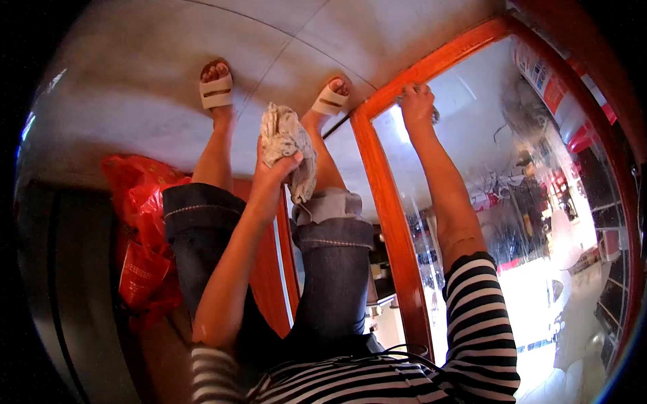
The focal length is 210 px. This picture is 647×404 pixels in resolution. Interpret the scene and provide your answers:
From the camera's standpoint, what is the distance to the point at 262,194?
0.875ft

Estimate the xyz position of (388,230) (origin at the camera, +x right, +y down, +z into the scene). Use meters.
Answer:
(0.158, 0.070, 0.493)

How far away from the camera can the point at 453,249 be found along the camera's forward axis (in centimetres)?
24.0

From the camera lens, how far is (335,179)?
48.6 centimetres

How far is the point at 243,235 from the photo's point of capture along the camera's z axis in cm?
26.6

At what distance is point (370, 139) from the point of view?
1.850 ft

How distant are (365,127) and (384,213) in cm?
26.2

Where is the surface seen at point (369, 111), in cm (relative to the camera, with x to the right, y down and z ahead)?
(13.3, -27.1, 57.5)

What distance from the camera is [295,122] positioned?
26.4 centimetres

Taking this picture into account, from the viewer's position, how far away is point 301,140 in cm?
28.0

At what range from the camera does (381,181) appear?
20.62 inches

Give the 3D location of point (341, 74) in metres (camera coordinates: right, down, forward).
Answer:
(0.043, -0.344, 0.487)

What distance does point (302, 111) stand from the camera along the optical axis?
60.3cm

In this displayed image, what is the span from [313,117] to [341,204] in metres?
0.304
